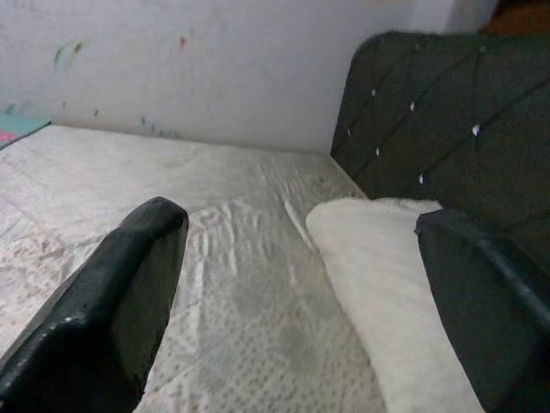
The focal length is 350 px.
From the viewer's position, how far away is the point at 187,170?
3.963 ft

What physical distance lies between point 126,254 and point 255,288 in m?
0.67

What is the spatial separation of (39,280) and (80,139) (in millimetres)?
827

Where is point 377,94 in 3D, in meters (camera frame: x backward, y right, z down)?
(-1.236, 0.359, -0.384)

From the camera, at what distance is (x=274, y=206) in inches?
42.34

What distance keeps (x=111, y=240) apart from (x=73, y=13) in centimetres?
155.9

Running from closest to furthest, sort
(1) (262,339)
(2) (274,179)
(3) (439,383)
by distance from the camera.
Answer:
(3) (439,383) < (1) (262,339) < (2) (274,179)

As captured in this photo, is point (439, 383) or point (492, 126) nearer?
point (439, 383)

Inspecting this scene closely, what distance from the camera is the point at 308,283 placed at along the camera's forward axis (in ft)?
2.53

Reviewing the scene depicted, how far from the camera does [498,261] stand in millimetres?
71

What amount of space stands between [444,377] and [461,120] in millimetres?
625

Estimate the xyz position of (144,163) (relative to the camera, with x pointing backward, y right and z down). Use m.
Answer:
(-1.209, -0.449, -0.139)

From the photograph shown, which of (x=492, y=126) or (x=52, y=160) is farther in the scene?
(x=52, y=160)

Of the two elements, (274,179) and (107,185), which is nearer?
(107,185)

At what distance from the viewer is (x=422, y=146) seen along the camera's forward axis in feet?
3.22

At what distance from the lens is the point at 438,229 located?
9.3 cm

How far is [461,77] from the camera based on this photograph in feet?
2.87

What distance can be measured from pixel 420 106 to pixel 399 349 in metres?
0.73

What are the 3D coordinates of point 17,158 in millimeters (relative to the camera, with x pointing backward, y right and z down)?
(-1081, -791, -138)

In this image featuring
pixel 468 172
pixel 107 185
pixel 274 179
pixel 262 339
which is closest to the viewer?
pixel 262 339

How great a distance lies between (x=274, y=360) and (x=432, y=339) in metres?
0.24

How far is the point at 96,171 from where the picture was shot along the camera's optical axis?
109.0 cm

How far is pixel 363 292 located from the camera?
62.4 centimetres
